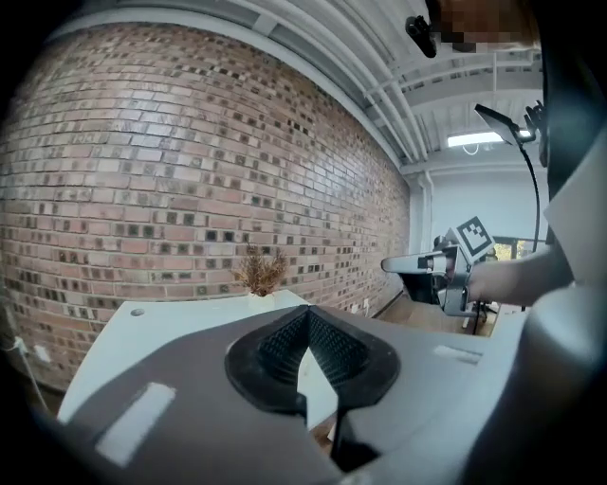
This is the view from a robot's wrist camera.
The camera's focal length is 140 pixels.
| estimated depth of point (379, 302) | 179 centimetres |
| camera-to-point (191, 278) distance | 49 centimetres |
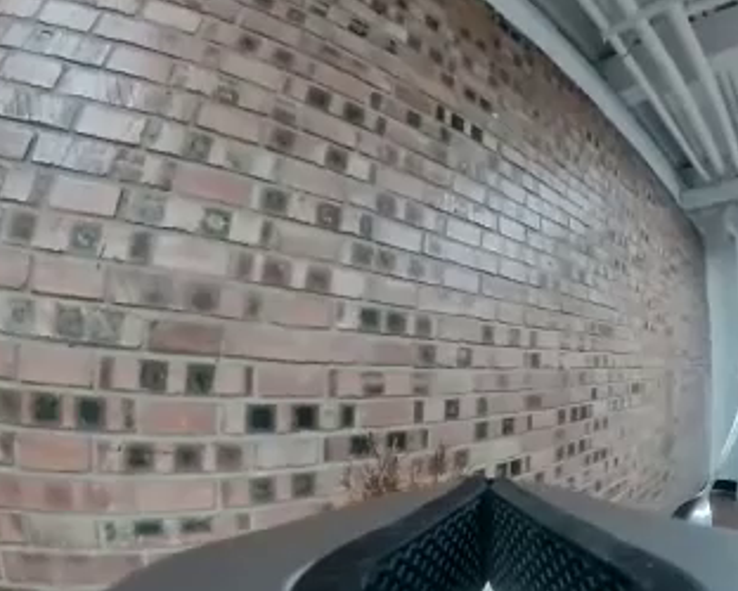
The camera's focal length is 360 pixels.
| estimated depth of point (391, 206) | 75 centimetres |
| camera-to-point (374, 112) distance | 75 centimetres |
